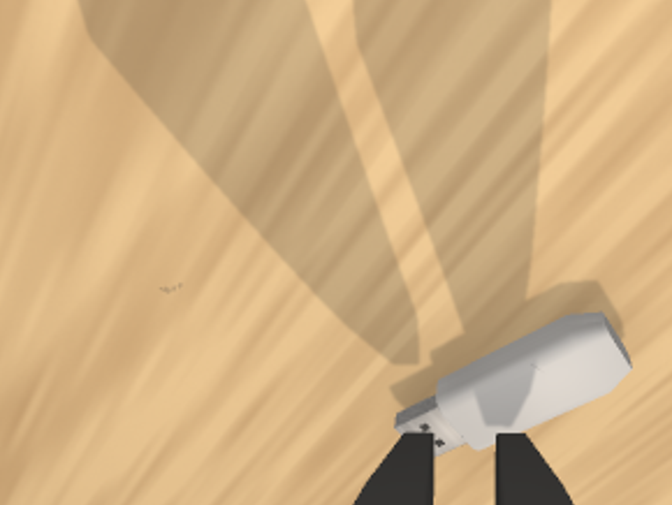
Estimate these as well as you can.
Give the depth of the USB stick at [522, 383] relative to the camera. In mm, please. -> 113
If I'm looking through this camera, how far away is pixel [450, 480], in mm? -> 143
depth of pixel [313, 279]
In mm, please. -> 123
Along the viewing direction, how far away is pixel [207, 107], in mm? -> 111
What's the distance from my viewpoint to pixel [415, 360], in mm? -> 127
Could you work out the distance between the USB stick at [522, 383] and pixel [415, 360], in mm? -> 24
